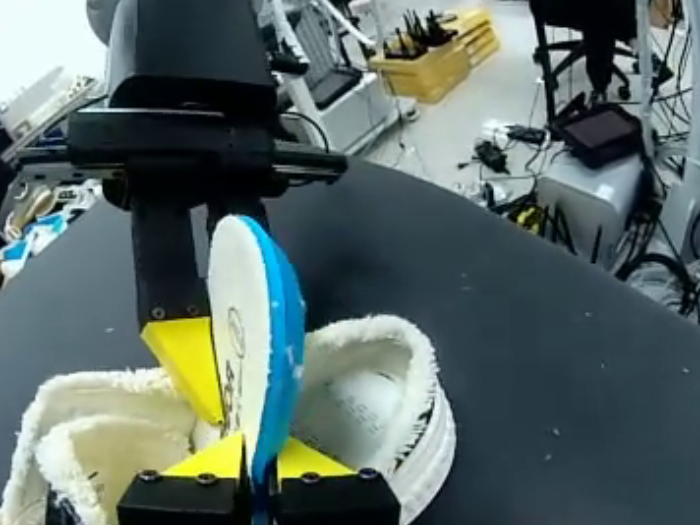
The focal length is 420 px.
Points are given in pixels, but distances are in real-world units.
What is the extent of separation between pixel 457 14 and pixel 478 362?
2797mm

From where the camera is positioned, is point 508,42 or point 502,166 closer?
point 502,166

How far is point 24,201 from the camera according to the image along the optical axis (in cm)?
105.8

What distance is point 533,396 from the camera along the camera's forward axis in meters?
0.162

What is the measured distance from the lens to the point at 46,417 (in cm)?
9.3

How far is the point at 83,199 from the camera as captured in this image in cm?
111.1

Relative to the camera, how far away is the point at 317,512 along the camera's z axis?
7.4 centimetres

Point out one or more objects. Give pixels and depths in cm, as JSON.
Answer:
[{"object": "insole", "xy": [252, 315], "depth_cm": 9.9}]

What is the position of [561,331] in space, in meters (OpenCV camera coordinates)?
(0.103, 0.030, 0.179)

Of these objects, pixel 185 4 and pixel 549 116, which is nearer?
pixel 185 4

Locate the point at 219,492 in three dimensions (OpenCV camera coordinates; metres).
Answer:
(-0.026, 0.050, 0.077)

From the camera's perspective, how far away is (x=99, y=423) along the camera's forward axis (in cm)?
10.1

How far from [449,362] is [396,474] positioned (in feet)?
0.250

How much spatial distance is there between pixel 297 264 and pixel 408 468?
0.558 ft

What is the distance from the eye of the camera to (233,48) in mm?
143

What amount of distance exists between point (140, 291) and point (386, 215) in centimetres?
18.6

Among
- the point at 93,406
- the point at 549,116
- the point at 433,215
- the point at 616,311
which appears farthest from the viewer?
the point at 549,116

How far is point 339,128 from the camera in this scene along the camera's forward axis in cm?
167.0
